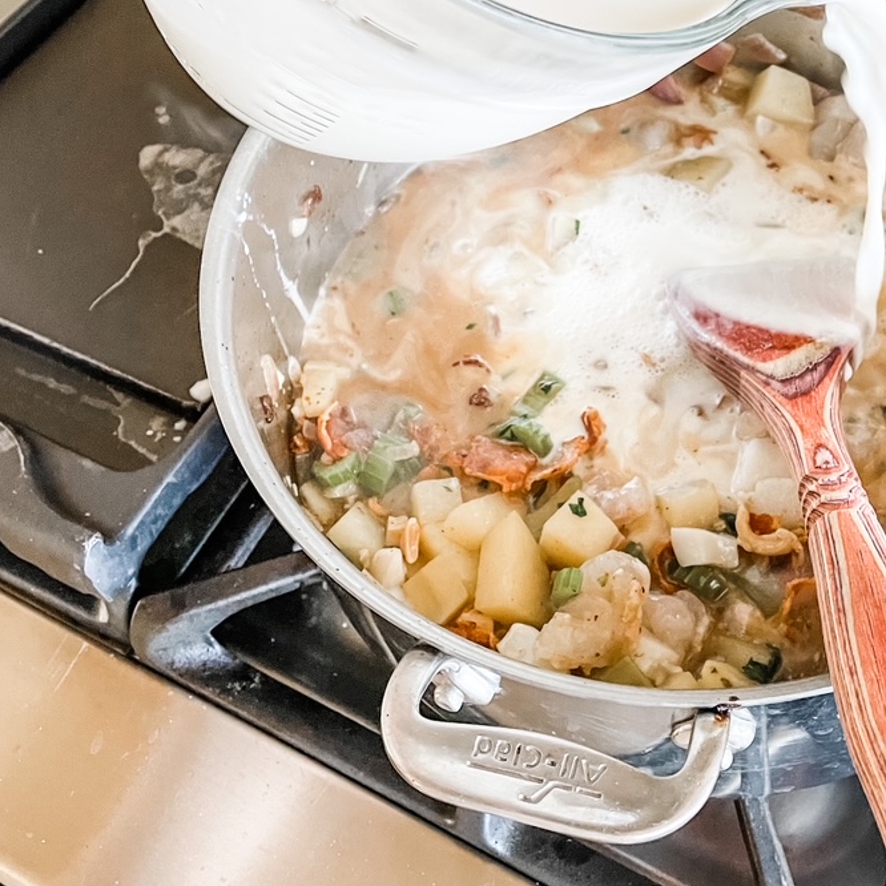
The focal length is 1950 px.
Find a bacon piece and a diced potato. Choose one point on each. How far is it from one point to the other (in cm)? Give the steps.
Bacon piece: at (522, 460), depth ≈ 53.5 cm
Diced potato: at (512, 574), depth ≈ 50.7 cm
Gap in the image plane ≈ 2.5 cm
Depth gap = 53.5 − 50.7 = 2.8 cm
Distance = √(gap in the image plane² + depth gap²) = √(2.5² + 2.8²) = 3.8 cm
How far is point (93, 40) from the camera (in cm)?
61.6
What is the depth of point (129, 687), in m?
0.492
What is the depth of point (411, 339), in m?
0.578
